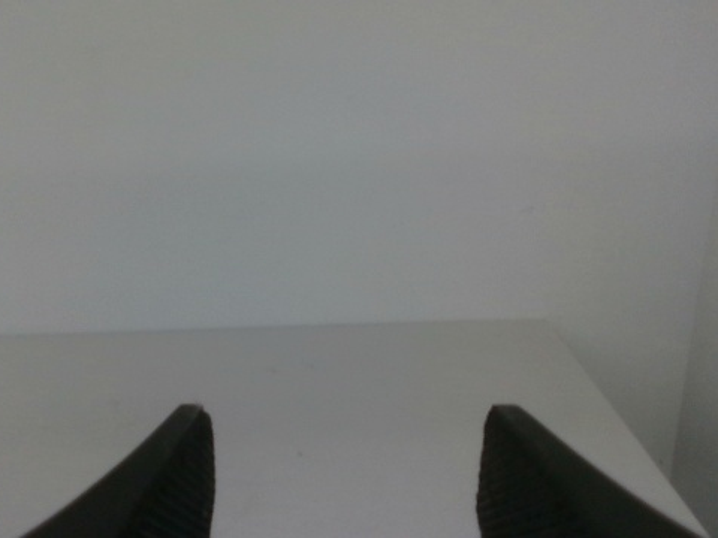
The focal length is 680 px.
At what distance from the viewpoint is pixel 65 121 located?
0.574 meters

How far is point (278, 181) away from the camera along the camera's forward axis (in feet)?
1.994

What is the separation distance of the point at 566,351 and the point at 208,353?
1.030ft

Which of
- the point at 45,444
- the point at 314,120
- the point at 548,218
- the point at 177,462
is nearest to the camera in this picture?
the point at 177,462

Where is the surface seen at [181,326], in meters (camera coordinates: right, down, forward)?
(-0.173, 0.056, 0.652)

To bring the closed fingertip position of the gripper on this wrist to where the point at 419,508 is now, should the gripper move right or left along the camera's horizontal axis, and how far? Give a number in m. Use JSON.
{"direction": "right", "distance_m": 0.037}

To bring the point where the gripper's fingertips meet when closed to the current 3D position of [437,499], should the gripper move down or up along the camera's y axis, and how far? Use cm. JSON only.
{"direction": "down", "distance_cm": 11.0}

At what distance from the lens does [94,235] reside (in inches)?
24.18

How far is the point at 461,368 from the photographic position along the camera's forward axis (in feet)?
1.881

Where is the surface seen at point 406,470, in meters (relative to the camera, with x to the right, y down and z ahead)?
(0.031, 0.131, 0.446)

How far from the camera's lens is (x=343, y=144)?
0.598 m

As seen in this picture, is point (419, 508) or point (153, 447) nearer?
point (153, 447)

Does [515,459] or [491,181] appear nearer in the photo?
[515,459]

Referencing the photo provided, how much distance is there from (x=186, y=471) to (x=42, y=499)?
0.381m

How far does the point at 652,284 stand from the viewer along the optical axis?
0.664m

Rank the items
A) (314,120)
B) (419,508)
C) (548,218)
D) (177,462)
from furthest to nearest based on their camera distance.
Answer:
1. (548,218)
2. (314,120)
3. (419,508)
4. (177,462)

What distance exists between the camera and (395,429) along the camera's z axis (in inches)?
19.20

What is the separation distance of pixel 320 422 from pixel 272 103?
273mm

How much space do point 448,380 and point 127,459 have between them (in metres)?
0.478

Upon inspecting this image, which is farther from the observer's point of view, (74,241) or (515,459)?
(74,241)

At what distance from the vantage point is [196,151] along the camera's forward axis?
0.592m

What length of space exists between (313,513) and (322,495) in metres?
0.016

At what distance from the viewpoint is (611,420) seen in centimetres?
50.4

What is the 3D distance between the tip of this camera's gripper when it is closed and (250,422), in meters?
0.395

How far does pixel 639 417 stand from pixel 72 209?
593mm

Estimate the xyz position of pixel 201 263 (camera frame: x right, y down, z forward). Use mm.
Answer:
(-149, -5, 631)

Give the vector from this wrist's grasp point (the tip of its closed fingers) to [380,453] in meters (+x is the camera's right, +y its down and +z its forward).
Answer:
(0.016, 0.094, 0.343)
